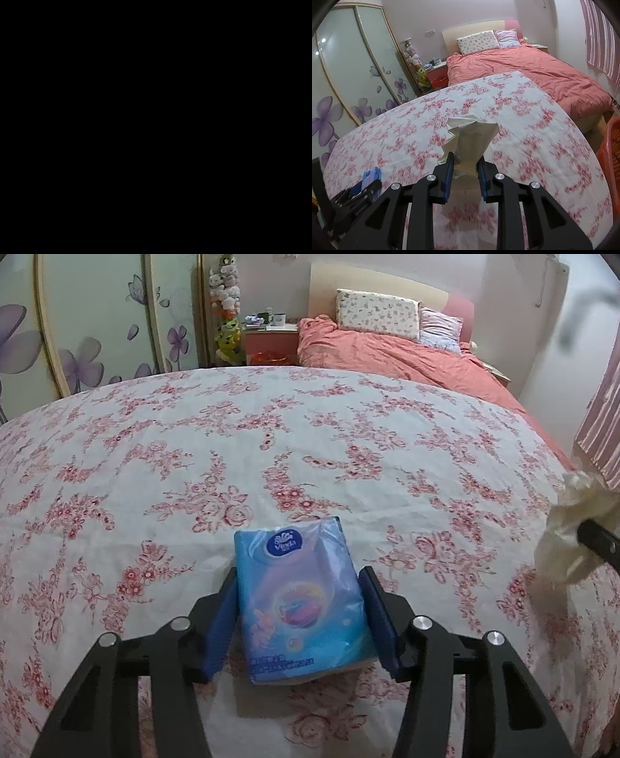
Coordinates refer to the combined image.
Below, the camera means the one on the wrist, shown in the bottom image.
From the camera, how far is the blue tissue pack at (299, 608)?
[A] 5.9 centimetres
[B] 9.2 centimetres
B
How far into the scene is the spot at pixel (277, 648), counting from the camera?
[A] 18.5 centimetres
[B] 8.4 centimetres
B
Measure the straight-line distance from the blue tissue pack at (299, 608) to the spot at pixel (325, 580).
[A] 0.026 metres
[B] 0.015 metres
B
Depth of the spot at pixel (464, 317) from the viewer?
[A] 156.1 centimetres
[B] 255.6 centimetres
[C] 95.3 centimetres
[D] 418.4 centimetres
A
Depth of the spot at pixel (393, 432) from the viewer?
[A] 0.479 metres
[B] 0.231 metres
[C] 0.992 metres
B
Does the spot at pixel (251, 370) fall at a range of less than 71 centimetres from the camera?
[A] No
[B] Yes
B
